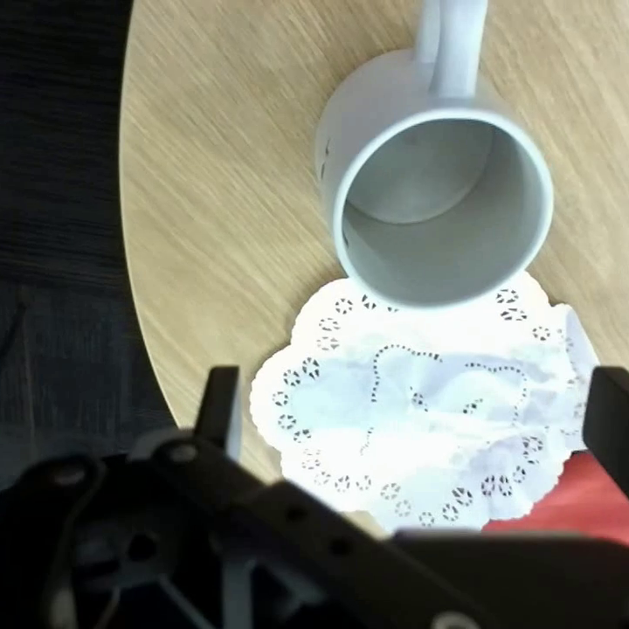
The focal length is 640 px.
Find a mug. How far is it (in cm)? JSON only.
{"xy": [431, 162], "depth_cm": 34.4}
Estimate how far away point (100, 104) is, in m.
1.080
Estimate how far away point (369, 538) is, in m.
0.087
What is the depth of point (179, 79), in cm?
32.7
